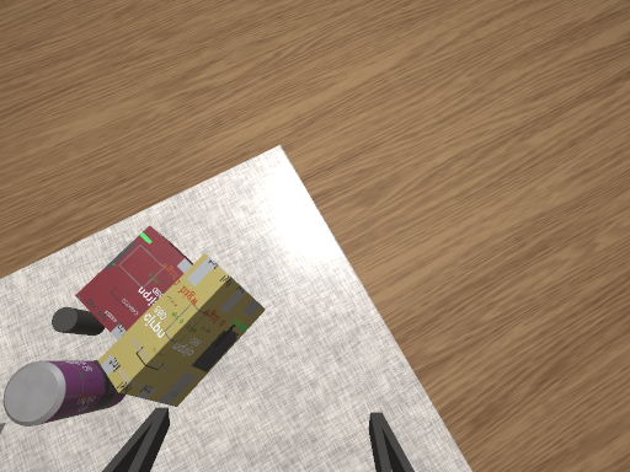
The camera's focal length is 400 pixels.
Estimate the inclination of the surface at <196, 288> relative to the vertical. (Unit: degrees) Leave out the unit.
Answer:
70
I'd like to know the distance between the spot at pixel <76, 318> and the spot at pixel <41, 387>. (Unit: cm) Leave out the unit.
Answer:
10
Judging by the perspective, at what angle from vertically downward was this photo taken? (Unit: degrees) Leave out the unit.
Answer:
17
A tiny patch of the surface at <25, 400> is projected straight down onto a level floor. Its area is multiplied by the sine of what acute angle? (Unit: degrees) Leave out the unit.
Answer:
90
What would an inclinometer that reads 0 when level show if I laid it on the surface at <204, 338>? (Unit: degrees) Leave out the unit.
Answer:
70
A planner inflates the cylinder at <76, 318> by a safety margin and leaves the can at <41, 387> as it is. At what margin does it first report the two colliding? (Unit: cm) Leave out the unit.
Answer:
3
